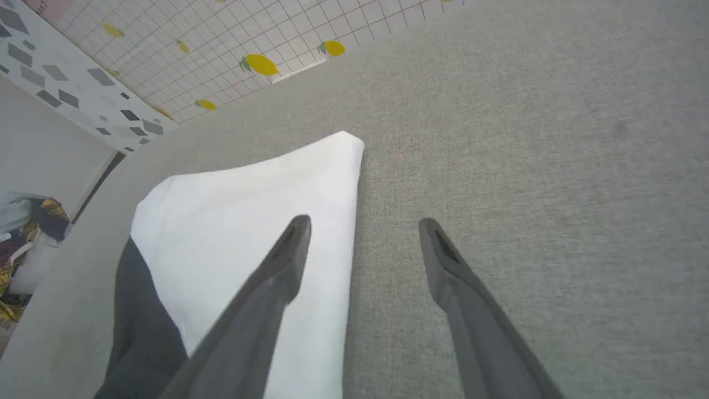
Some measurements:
Let me check the distance from the spot at (559, 320) to the spot at (178, 284). Give it in millimetres. No need to be exact. Number only. Answer: 247
What's nearer the camera in this picture, the spot at (559, 320) or the spot at (322, 48)? Answer: spot at (559, 320)
How far apart, point to point, are the spot at (510, 169) and the spot at (601, 93) in millimetres? No need to be exact. Number only. Answer: 70
Could you check which is nearer to the camera, the spot at (415, 309) or the spot at (178, 284)? Answer: spot at (415, 309)
What distance separates the spot at (510, 169) from the camera in millimetres? No need to be exact. Number only. Answer: 149
What's the range from the camera to the spot at (286, 376) in millimetres? No need to be exact. Number only. Answer: 138
